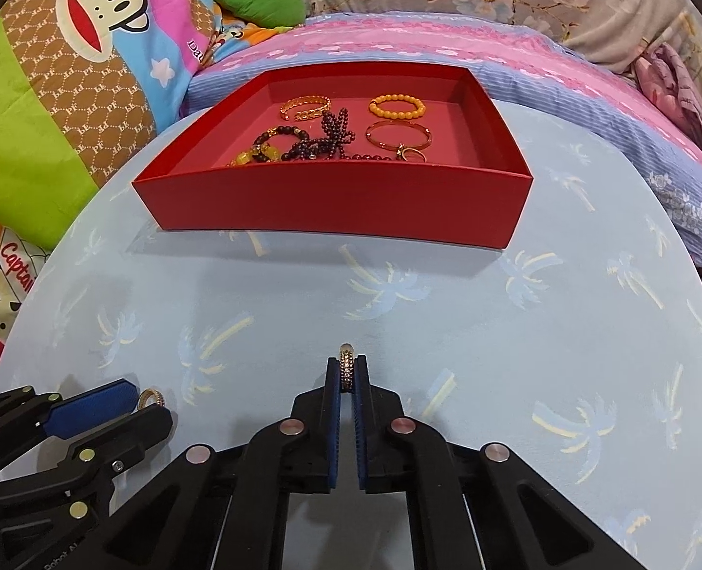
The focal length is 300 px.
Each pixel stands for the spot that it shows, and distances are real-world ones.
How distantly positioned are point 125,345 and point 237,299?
0.266 feet

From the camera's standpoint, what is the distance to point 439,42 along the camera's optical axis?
1.403 ft

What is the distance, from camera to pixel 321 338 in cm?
13.7

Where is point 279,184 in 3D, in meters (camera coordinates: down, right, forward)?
(-0.052, -0.037, 0.148)

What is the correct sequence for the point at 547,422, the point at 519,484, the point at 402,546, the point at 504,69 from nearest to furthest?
the point at 519,484 → the point at 402,546 → the point at 547,422 → the point at 504,69

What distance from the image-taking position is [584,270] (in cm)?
14.4

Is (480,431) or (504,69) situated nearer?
(480,431)

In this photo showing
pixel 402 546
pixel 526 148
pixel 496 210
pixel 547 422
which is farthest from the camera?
pixel 526 148

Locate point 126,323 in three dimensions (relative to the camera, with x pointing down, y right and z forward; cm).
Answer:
(2.4, -14.2, 15.2)

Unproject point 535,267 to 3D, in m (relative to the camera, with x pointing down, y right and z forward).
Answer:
(-0.010, 0.105, 0.148)

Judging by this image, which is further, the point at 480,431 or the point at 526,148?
the point at 526,148

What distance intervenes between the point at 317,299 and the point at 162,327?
0.092 metres

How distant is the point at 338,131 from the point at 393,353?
17.5 centimetres

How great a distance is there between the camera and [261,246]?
175 millimetres

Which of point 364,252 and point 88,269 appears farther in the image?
point 88,269

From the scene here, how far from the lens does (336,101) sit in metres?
0.305

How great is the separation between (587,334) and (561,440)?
0.060m

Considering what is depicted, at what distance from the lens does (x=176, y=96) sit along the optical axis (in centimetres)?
37.8

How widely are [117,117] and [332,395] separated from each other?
0.458m

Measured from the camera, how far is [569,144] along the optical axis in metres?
0.236

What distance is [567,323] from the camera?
127 millimetres

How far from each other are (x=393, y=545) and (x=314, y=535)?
30mm

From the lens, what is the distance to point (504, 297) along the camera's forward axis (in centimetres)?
14.0
